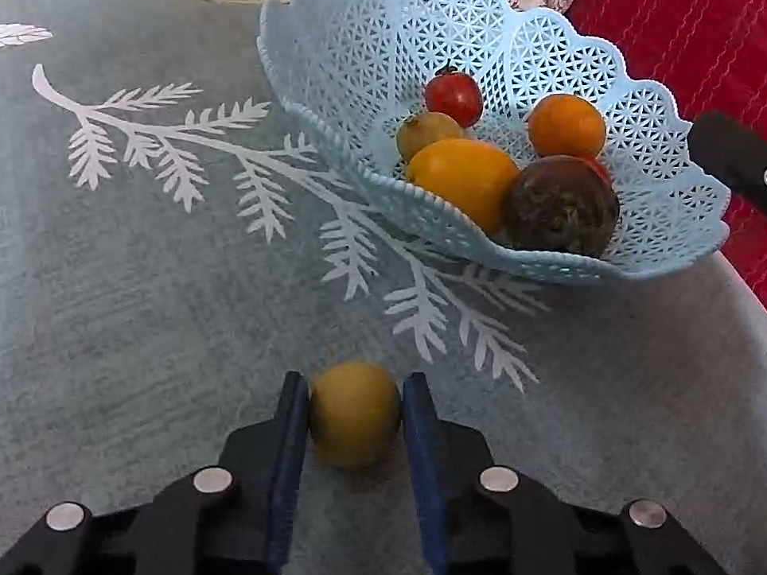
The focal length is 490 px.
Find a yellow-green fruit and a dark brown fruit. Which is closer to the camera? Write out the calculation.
Yellow-green fruit: at (354, 418), depth: about 11.2 cm
Dark brown fruit: at (557, 207), depth: about 14.5 cm
Depths: 11.2 < 14.5
Answer: yellow-green fruit
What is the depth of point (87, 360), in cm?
12.7
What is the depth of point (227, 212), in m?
0.17
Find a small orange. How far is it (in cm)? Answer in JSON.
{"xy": [566, 124], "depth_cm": 21.1}
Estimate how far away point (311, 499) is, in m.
0.12
